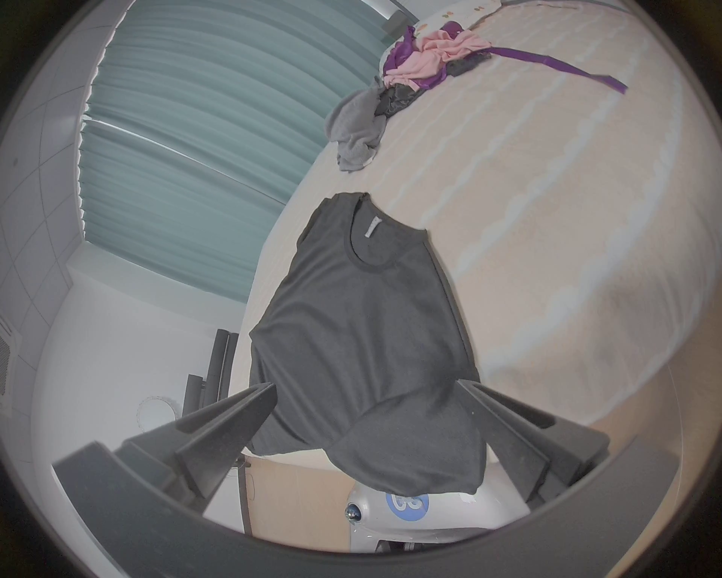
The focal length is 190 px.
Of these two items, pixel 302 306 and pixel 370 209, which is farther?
pixel 302 306

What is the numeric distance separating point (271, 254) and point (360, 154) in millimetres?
753

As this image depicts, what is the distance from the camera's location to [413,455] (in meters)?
0.119

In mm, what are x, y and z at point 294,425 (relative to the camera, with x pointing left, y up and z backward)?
(101, -210, -254)

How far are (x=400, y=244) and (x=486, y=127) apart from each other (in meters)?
0.184

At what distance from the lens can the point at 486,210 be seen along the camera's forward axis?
0.147m

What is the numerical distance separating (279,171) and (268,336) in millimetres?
1558

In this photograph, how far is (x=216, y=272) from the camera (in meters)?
2.076

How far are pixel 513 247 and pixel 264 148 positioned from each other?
181.3 cm

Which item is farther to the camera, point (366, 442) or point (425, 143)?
point (425, 143)

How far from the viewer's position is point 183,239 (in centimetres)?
162.4

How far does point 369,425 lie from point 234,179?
1962 millimetres

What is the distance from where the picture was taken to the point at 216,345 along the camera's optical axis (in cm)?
197.5

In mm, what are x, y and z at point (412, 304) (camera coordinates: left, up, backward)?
(-48, -15, -176)

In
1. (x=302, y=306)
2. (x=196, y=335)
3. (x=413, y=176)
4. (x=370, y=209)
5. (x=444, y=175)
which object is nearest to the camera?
(x=444, y=175)

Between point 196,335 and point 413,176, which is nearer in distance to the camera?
point 413,176

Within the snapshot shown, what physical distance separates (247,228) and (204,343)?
148.1cm

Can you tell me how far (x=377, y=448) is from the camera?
144 mm

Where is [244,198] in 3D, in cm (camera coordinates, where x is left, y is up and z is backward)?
(106.5, 83.0, -153.4)

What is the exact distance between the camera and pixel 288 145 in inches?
51.16

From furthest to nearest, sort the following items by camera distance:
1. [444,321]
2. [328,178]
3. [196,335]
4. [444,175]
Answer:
[196,335], [328,178], [444,175], [444,321]

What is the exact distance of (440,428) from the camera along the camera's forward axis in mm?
115

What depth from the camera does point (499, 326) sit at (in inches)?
4.48
